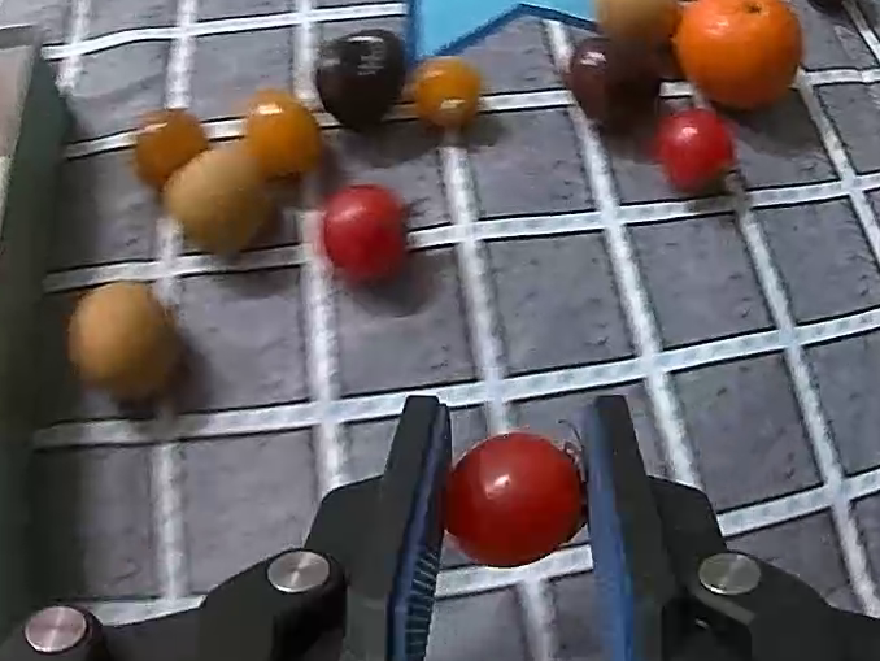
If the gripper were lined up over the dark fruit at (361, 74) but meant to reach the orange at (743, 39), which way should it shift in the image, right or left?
Right.
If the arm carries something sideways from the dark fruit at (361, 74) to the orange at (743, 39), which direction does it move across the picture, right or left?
Right.
